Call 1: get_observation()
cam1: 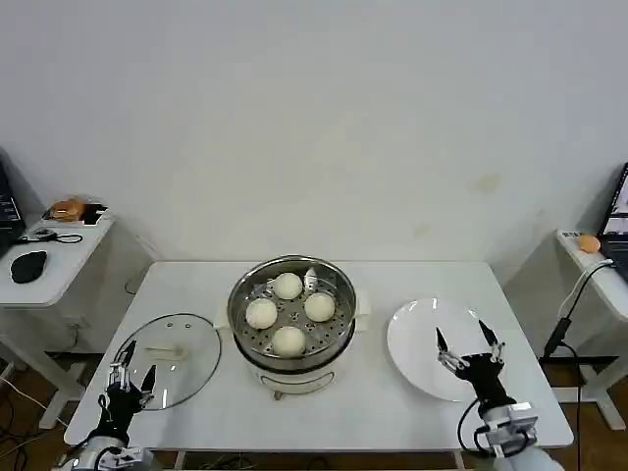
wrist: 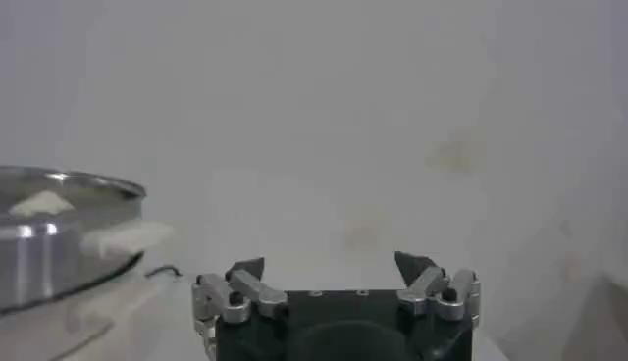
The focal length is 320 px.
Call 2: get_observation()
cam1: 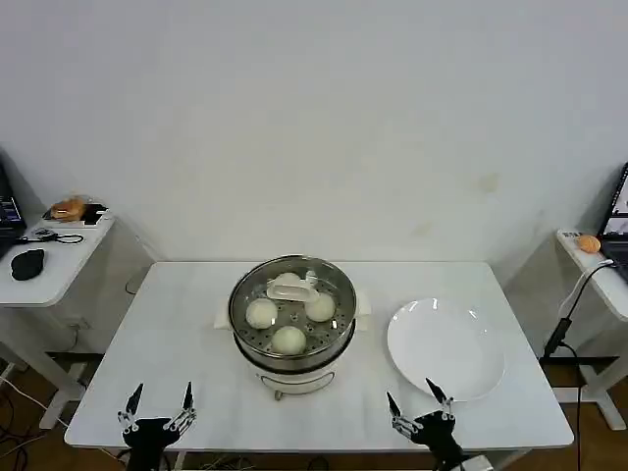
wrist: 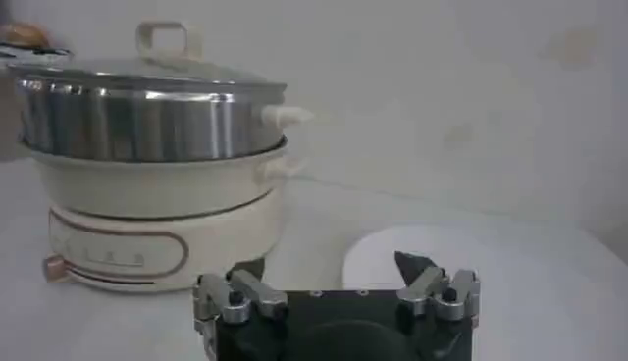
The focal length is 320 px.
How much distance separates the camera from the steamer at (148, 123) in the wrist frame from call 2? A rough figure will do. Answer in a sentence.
The depth is 28 centimetres.
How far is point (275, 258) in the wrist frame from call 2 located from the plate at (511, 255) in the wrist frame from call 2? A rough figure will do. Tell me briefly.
approx 35 centimetres
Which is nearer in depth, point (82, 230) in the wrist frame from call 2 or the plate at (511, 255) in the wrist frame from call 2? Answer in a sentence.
Point (82, 230) in the wrist frame from call 2 is in front.
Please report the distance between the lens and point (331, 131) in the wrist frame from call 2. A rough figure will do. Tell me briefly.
Roughly 70 centimetres.
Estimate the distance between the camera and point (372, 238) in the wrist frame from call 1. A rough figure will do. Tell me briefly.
Maybe 61 centimetres.
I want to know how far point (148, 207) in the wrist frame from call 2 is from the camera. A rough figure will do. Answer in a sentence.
Point (148, 207) in the wrist frame from call 2 sits about 30 centimetres away.
